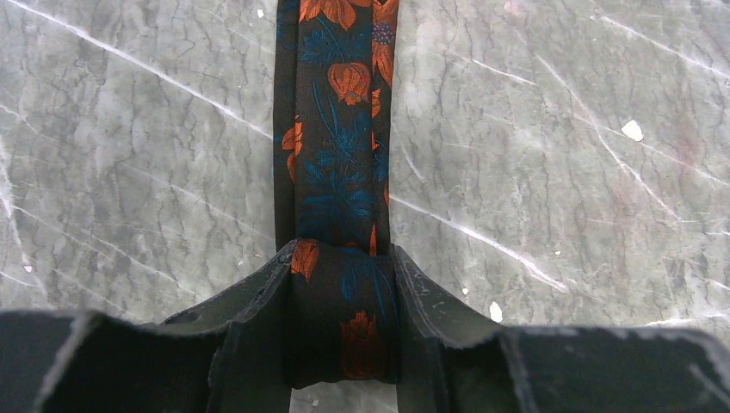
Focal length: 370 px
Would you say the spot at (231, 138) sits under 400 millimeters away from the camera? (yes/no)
Yes.

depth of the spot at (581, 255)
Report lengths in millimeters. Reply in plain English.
The depth is 160 millimeters.

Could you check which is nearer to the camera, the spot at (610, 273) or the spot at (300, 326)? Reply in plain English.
That's the spot at (300, 326).

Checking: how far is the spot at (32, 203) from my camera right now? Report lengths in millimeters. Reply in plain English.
Depth: 157 millimeters.

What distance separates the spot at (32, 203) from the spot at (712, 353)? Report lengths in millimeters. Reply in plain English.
Estimated: 213 millimeters.

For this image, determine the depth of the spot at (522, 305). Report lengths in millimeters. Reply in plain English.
It's roughly 156 millimeters from the lens.

